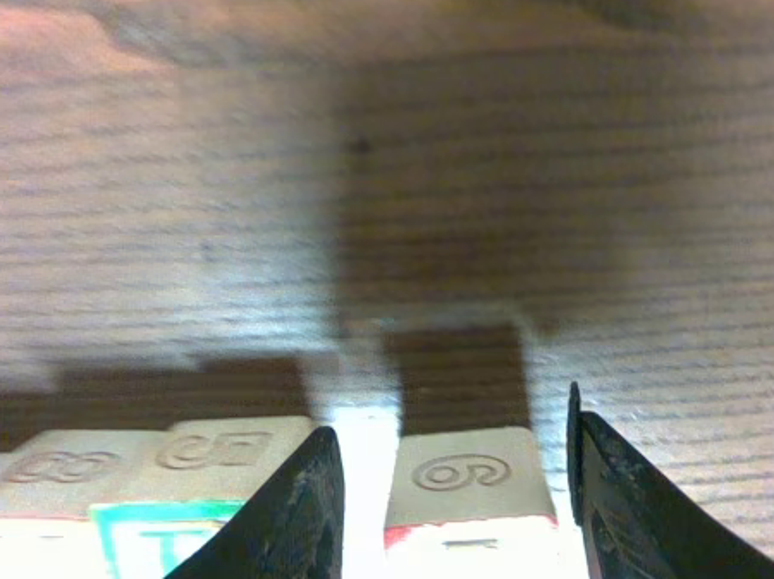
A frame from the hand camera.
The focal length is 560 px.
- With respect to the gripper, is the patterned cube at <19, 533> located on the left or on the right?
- Left
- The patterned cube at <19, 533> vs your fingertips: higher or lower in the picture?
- Lower
